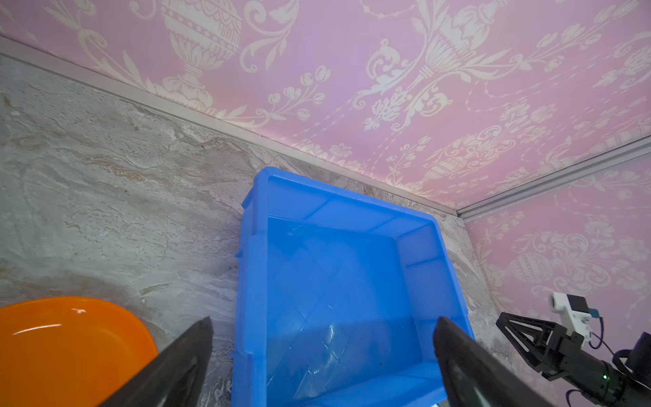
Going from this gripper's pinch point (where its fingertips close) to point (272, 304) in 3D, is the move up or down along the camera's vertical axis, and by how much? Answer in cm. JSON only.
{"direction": "down", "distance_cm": 7.3}

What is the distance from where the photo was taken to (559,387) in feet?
1.91

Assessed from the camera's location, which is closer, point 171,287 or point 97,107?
point 171,287

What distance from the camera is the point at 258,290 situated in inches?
7.64

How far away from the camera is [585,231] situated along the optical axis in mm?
598

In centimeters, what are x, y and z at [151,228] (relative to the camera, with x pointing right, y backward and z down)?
(-18.7, -24.9, 3.0)

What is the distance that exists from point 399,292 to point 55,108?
53.7 cm

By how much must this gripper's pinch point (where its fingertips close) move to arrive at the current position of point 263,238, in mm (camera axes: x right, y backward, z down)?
(-56, -121, -17)

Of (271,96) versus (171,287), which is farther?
(271,96)

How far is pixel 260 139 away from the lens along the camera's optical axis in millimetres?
411

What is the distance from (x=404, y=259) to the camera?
0.47 meters

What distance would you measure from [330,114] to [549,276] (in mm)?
745

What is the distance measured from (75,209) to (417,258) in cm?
49.2

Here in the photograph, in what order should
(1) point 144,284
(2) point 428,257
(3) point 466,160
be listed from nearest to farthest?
1. (1) point 144,284
2. (2) point 428,257
3. (3) point 466,160

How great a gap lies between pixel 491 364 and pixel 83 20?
429mm

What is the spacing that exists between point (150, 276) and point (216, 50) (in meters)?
0.26

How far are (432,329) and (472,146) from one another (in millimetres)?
367

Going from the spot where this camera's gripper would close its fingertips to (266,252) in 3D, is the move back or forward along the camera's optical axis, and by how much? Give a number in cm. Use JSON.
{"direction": "forward", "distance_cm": 11.8}

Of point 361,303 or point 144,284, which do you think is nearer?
point 144,284

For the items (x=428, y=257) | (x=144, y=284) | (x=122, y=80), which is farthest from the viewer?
(x=428, y=257)

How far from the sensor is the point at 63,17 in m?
0.25

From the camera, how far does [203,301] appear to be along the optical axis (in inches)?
9.85

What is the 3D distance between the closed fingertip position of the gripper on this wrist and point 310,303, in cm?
23.8

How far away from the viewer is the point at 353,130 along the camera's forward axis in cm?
42.9

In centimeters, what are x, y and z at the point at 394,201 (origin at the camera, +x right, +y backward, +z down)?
(17.9, -57.2, 0.5)

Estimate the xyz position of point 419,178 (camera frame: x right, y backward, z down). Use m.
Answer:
(0.258, -0.609, -0.052)

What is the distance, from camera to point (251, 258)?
20.1 centimetres
